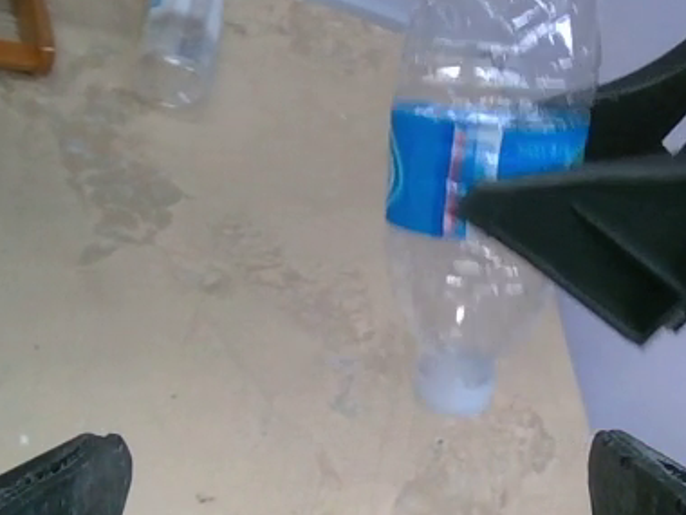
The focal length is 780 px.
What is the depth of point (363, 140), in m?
0.83
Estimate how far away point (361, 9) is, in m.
0.90
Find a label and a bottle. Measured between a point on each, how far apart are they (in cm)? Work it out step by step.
Label: pixel (475, 149), depth ≈ 24.4 cm
Bottle: pixel (183, 18), depth ≈ 64.7 cm
Offset across the image ≈ 28.2 cm
Depth offset = 64.7 - 24.4 = 40.3 cm
Straight-line distance = √(offset across the image² + depth offset²) = √(28.2² + 40.3²) = 49.2 cm
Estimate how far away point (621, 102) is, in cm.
29.1
